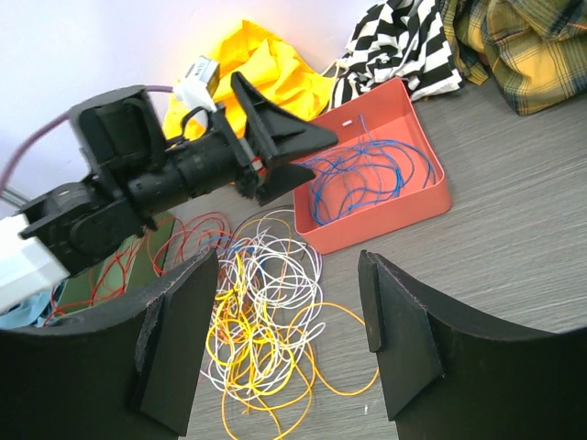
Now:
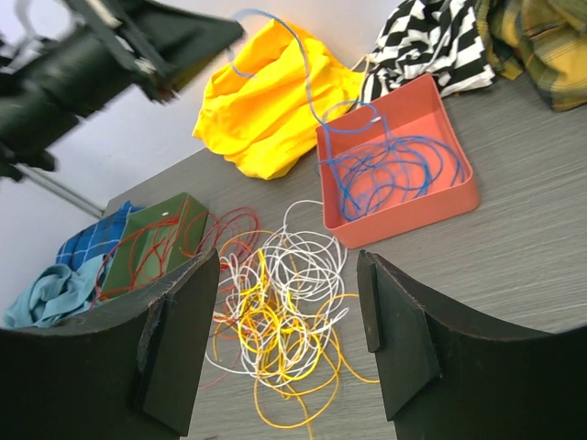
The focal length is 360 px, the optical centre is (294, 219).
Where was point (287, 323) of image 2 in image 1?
[260, 332]
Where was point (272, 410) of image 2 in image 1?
[243, 427]
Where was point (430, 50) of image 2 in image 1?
[399, 55]
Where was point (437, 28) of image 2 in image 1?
[406, 33]
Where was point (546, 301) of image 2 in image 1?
[519, 302]
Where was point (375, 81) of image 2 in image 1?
[345, 84]
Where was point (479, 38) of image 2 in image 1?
[446, 43]
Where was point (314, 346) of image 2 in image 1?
[287, 359]
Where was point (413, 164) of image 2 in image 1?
[384, 167]
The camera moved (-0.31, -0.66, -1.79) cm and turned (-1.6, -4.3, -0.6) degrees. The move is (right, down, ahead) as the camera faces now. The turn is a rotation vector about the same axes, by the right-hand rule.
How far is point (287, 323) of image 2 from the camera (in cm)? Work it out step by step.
Match in image 1: (260, 332)
Lens distortion: small
With the camera's turn undone = (260, 332) rotated by (1.6, 4.3, 0.6) degrees = (286, 320)
Shift in y = 320 − 323 = -3 px, too small to triangulate
Estimated depth ≈ 45.7 cm
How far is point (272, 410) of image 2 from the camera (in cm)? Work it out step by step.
Match in image 1: (243, 427)
Lens distortion: small
With the camera's turn undone = (243, 427) rotated by (1.6, 4.3, 0.6) degrees = (269, 412)
Shift in x = 269 − 272 = -3 px, too small to triangulate
Estimated depth ≈ 42.9 cm
